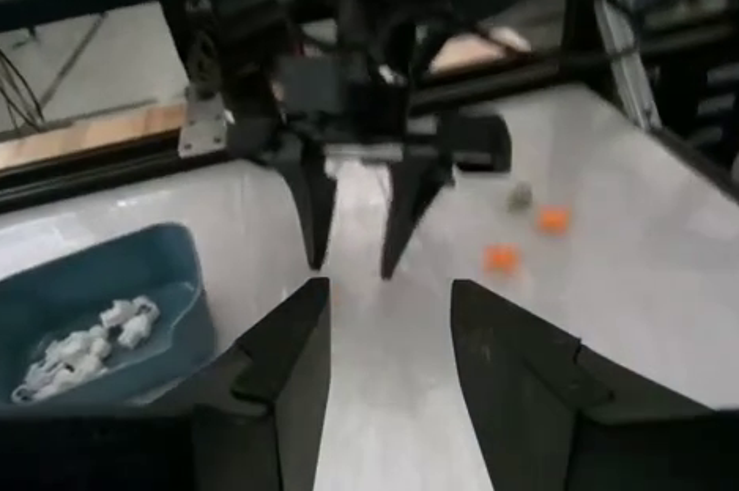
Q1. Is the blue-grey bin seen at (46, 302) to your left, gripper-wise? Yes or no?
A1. Yes.

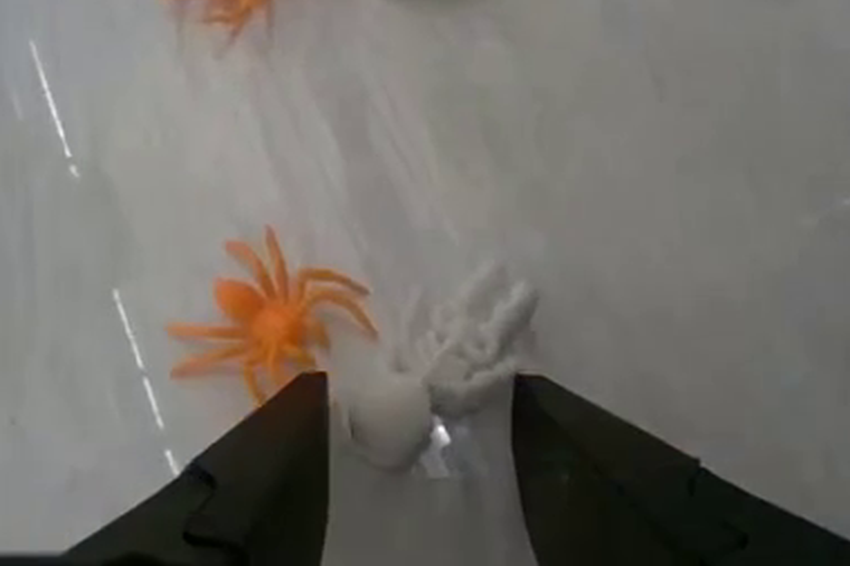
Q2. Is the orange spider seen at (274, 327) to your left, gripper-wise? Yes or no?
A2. Yes.

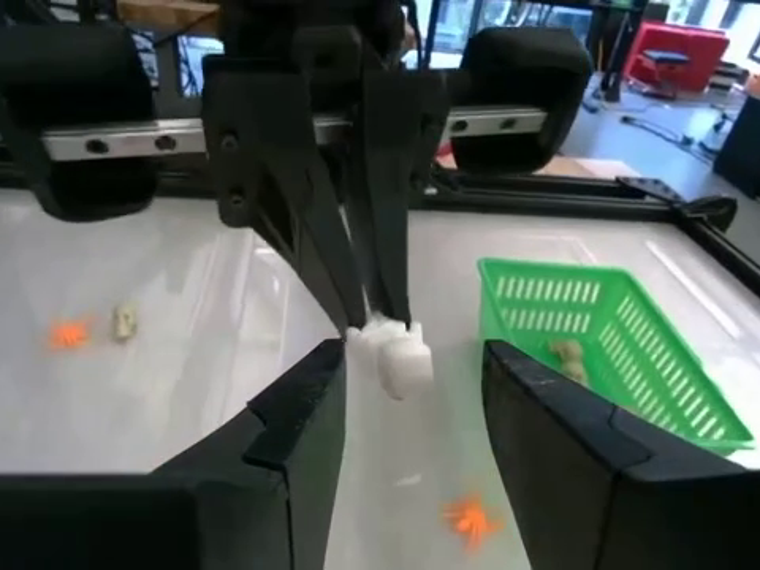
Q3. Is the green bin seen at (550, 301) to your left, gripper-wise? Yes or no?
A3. No.

